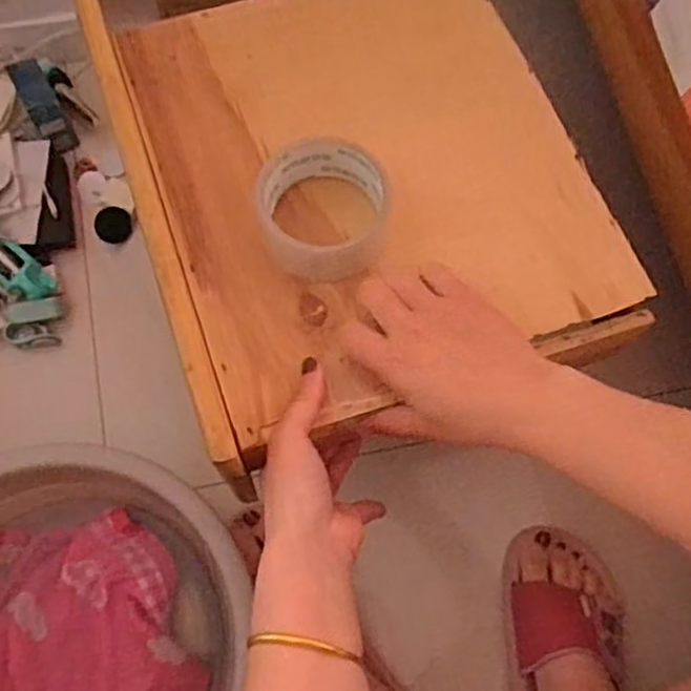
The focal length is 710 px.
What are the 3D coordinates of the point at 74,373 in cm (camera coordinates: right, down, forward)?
(-27.2, 2.8, 71.2)

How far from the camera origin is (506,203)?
1.663 ft

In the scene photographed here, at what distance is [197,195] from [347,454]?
0.714ft

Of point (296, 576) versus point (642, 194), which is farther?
point (642, 194)

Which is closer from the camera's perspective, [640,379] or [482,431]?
[482,431]

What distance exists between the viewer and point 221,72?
548mm

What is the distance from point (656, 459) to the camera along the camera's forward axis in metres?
0.330

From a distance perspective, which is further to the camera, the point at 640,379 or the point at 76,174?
the point at 76,174

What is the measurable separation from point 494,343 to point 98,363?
1.482ft

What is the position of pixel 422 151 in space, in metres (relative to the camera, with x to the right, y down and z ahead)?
(0.056, -0.142, 0.520)

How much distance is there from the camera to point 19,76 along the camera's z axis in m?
0.726

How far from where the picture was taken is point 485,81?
53.7cm

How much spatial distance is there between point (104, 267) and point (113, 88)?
29.1 centimetres

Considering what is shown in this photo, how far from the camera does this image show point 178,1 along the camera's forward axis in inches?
30.81

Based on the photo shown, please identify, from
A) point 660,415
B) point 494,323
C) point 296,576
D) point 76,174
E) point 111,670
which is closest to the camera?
point 660,415

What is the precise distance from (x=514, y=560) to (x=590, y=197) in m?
0.332

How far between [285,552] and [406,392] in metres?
0.116

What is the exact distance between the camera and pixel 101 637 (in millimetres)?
604

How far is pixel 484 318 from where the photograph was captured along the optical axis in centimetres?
42.2

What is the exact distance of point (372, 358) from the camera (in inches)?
17.38

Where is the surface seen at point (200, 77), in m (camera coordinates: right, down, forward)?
(-0.112, -0.206, 0.546)

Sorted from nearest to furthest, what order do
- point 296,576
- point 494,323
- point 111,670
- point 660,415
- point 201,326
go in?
point 660,415 < point 296,576 < point 494,323 < point 201,326 < point 111,670

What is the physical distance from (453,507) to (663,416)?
632 millimetres
